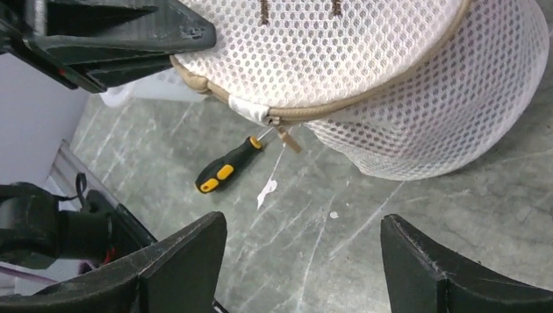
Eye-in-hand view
Would you say the point at (269, 224) is behind the point at (126, 289), depth-wise, from the camera's view? True or false?
True
Which object, the point at (39, 89) or the point at (147, 195), has more distance to the camera?
The point at (39, 89)
Please report the distance between the lens and the point at (395, 93).
7.5 inches
From where this photo was taken, how far away is the point at (275, 204)?
14.1 inches
Checking: how far is the point at (376, 302) from my camera right now?
10.6 inches
